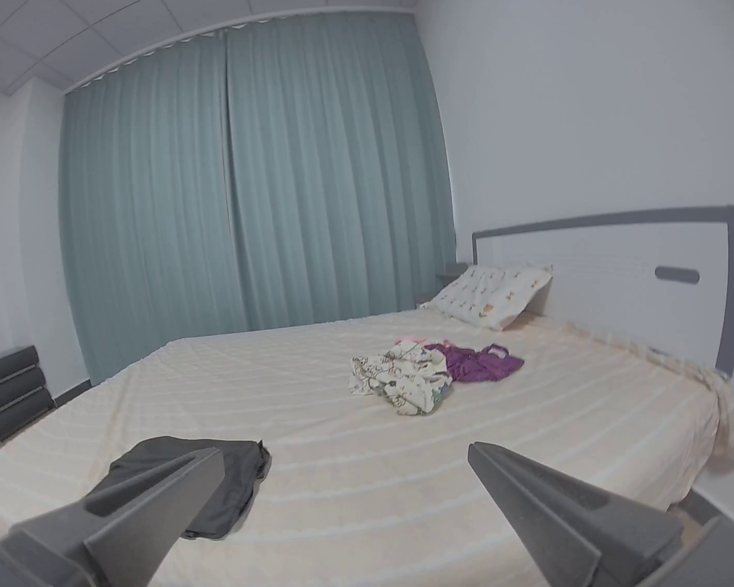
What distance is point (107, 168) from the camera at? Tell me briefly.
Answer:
That's 1.49 metres.
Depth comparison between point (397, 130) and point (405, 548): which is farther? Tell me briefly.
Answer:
Point (397, 130) sits farther back.
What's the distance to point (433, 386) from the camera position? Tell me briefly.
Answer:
Somewhere near 0.62 metres.
